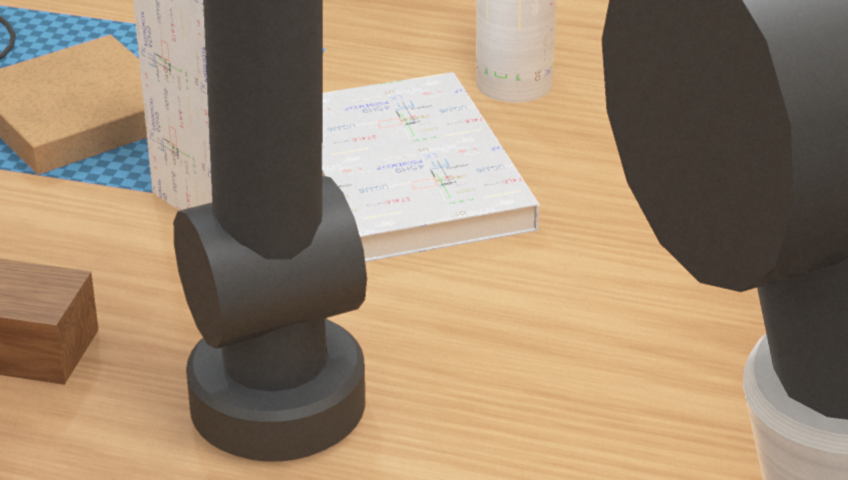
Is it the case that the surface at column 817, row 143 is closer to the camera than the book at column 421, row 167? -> yep
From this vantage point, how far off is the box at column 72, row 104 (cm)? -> 129.6 centimeters
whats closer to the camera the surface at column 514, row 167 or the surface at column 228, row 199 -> the surface at column 228, row 199
